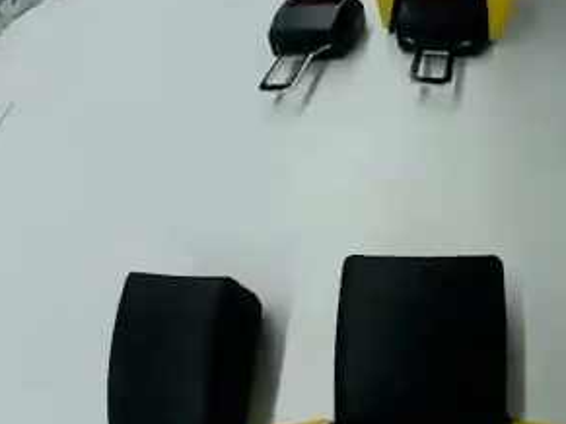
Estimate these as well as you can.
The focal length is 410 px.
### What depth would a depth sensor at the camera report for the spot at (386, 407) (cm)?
Close to 10.0 centimetres.

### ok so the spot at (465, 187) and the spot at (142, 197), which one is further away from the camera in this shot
I think the spot at (142, 197).

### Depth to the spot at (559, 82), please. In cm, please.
17.5 centimetres.

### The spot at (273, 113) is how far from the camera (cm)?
Close to 21.7 centimetres.

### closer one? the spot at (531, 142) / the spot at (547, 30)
The spot at (531, 142) sits closer.

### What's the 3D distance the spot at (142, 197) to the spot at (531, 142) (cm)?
Approximately 19.6 centimetres.

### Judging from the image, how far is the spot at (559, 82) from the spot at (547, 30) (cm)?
About 5.4 centimetres.

